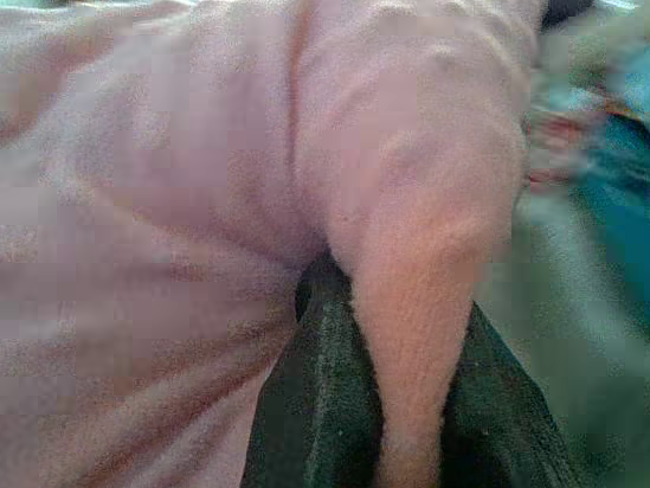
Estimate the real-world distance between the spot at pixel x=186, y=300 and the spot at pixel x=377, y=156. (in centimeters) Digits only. 5.0
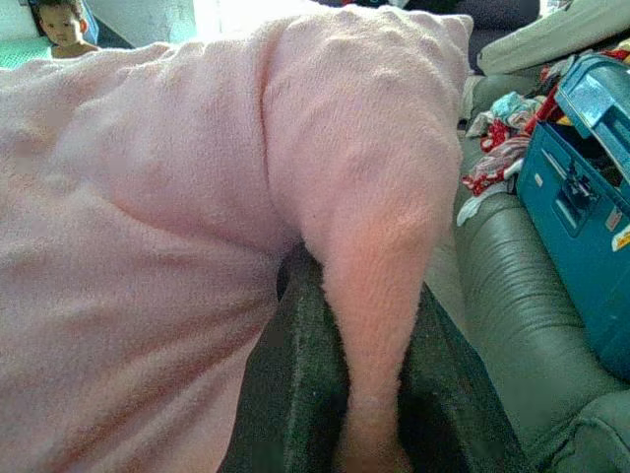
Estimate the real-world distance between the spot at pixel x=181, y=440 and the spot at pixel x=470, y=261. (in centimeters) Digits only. 100.8
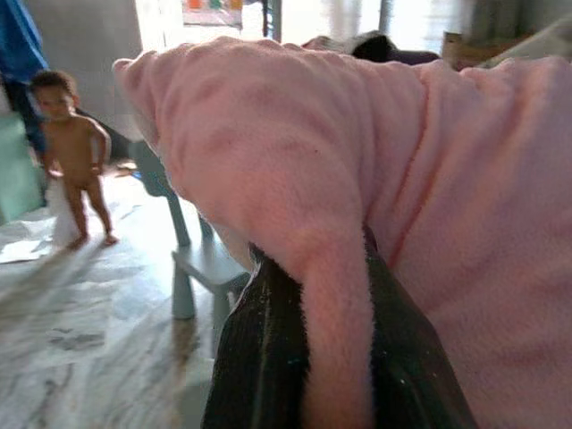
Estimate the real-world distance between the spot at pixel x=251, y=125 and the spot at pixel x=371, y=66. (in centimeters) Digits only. 6.8
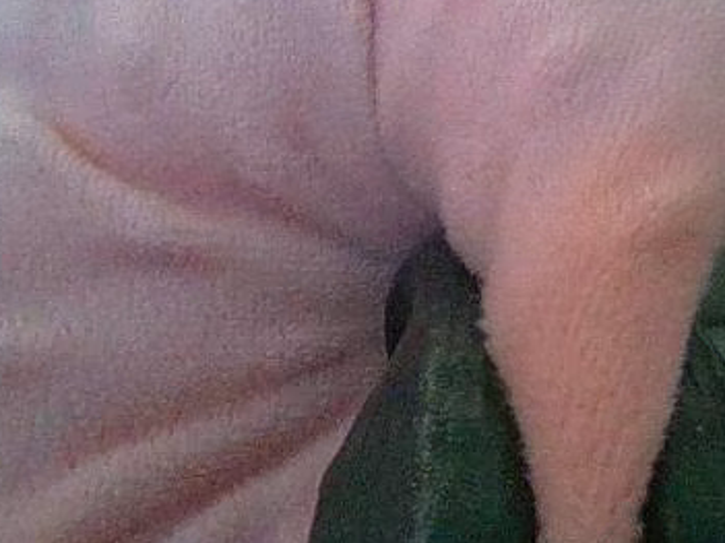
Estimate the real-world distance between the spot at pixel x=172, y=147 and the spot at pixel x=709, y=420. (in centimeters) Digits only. 6.7
